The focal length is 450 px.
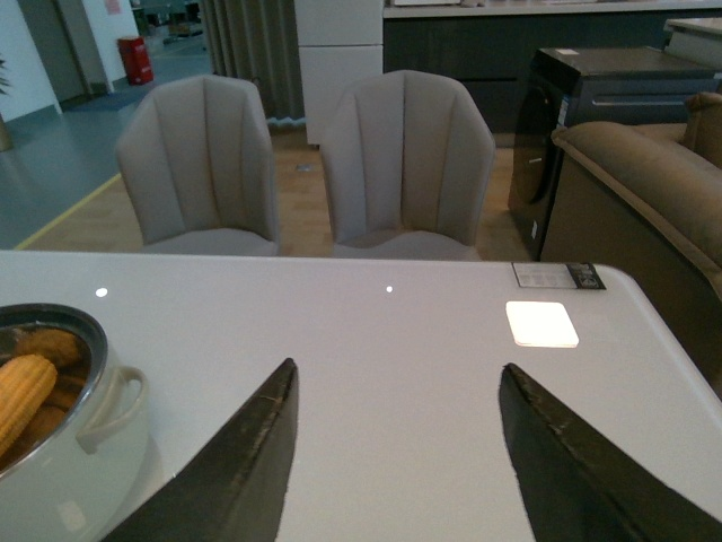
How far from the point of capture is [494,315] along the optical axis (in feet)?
2.190

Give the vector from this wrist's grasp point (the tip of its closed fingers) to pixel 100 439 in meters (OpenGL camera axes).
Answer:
(-0.211, -0.105, -0.248)

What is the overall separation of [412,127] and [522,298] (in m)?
0.751

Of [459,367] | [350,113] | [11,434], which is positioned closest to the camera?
[11,434]

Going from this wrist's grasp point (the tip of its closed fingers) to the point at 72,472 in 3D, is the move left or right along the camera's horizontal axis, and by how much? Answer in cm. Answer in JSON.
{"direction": "left", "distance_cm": 22.7}

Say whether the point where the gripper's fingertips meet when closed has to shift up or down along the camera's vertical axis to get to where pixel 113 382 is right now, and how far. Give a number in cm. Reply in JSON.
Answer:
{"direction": "down", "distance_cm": 7.0}

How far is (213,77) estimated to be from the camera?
127.3 cm

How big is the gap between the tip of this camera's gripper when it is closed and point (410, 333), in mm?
546

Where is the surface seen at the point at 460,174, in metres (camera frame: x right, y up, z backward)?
(0.280, 0.287, -1.266)

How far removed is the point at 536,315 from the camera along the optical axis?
2.187ft

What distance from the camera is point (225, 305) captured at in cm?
70.0

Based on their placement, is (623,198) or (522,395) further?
(623,198)

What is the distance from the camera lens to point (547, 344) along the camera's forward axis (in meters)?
0.617

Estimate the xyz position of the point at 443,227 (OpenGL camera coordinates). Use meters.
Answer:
(0.257, 0.153, -1.404)

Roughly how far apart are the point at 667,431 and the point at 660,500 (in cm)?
55.1

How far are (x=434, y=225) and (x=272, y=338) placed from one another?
901 mm

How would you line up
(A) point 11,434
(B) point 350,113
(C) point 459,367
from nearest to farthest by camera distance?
(A) point 11,434
(C) point 459,367
(B) point 350,113

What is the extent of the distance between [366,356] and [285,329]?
0.425ft

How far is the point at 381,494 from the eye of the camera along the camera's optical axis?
43.3 cm

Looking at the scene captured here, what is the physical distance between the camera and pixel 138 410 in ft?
1.204

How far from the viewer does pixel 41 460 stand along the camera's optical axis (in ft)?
1.033

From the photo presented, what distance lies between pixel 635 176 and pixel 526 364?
929 millimetres

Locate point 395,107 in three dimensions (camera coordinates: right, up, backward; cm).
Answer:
(9.6, 47.5, -126.4)

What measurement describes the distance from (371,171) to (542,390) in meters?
1.302

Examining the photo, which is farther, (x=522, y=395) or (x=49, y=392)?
(x=49, y=392)

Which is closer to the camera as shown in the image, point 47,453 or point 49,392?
point 47,453

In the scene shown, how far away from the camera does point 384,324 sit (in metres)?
0.658
